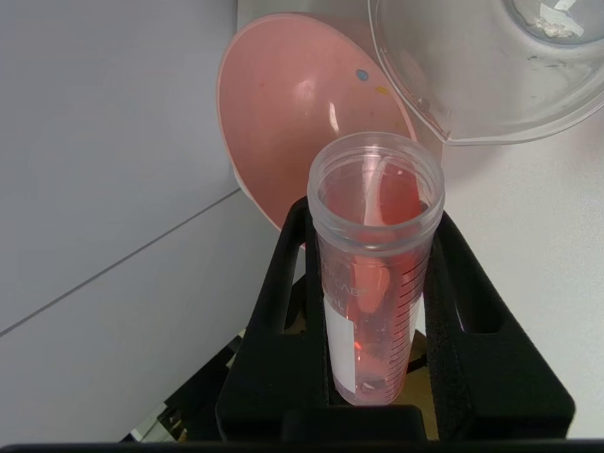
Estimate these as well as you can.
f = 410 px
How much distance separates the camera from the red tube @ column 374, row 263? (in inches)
about 4.0 in
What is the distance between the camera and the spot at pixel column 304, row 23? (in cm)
about 19.0 cm
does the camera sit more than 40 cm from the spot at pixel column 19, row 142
no
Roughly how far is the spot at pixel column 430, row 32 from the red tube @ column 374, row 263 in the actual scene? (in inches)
about 7.2 in
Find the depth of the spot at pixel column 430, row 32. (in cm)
about 22.7 cm
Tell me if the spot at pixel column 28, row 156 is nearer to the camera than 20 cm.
no
